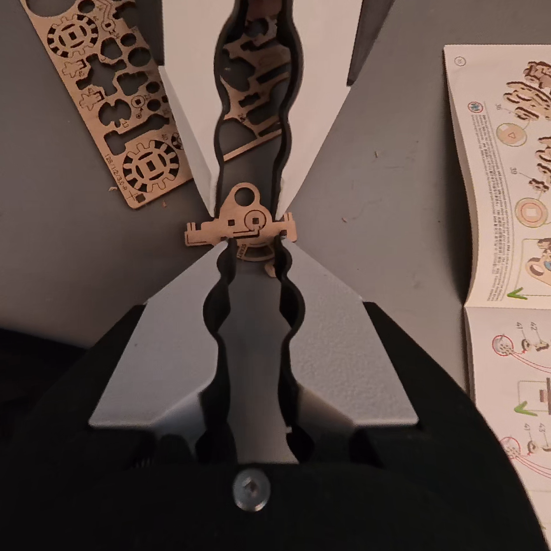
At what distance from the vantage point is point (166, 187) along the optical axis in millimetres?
166

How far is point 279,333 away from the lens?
0.528 ft

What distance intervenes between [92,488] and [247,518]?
25 millimetres

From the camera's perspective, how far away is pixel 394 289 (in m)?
0.17

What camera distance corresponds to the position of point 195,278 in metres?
0.11

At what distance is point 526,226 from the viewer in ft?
0.52

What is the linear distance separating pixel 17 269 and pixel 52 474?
15.0cm

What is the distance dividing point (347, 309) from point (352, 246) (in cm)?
8.0

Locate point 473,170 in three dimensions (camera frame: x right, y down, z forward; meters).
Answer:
(0.098, -0.052, 0.163)

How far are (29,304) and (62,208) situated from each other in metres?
0.05

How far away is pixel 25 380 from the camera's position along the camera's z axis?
0.13 meters

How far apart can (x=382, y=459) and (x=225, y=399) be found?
0.122 ft

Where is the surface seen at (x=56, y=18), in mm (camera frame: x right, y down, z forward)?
(-132, -154, 177)

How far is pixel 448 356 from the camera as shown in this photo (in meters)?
0.16

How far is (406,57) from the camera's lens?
0.19m

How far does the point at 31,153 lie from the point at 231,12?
140mm

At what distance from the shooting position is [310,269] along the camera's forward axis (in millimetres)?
113

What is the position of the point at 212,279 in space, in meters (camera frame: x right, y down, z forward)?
(-0.022, 0.002, 0.105)
